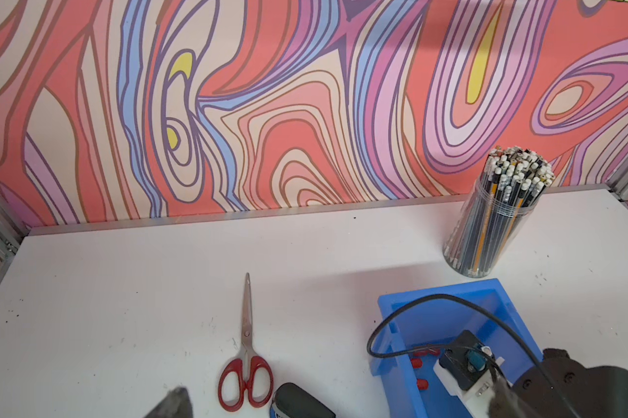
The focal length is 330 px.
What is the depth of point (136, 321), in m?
0.435
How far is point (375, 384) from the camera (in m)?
0.413
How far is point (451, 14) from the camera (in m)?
0.457
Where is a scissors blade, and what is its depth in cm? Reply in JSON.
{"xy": [247, 293], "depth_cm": 47.7}
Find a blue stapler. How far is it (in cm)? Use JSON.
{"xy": [300, 415], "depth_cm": 32.7}
